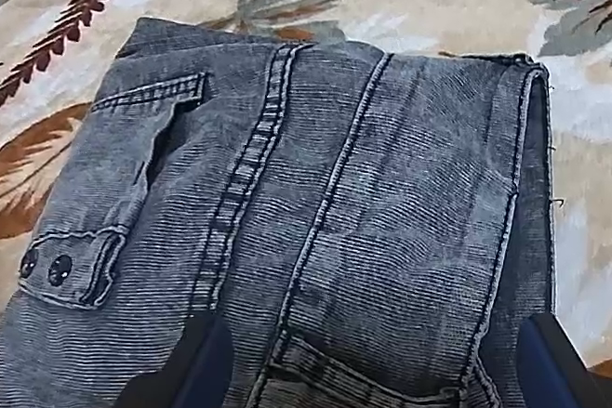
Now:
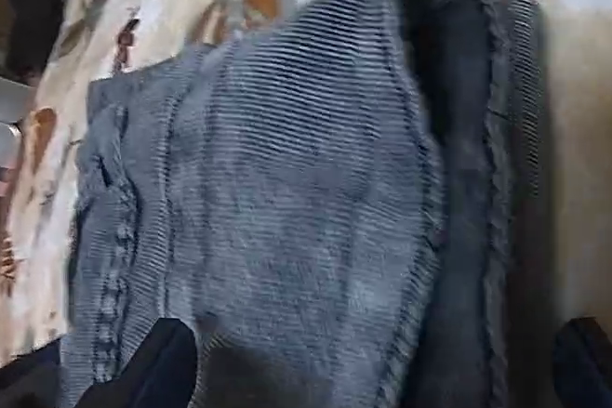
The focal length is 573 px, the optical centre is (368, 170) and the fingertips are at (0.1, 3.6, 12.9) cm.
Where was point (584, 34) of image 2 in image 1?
[563, 142]
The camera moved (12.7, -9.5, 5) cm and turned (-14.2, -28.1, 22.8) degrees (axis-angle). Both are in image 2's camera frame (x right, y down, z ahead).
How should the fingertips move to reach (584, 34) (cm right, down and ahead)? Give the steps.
In image 1: (563, 142)
Lens distortion: noticeable, but triangulation still works here
Corrected for the turn = (563, 142) rotated by (14.2, 28.1, -22.8) degrees = (926, -229)
Shift in x = 926 - 584 = 342 px
Pixels from centre = 926 - 368 = 558 px
Depth = (focal length × move right - pixels from centre × move ahead) / shift = (573 × 12.7 - 558 × 5) / 342 = (7277.1 - 2790) / 342 = 4487.1 / 342 = 13.1 cm
Right of the camera ≈ 5.3 cm
Down from the camera ≈ -3.3 cm
Offset = (right, down, depth) - fingertips = (5.3, -3.3, 13.1) - (0.1, 3.6, 12.9) = (5.2, -6.9, 0.2) cm
Between the fingers? no
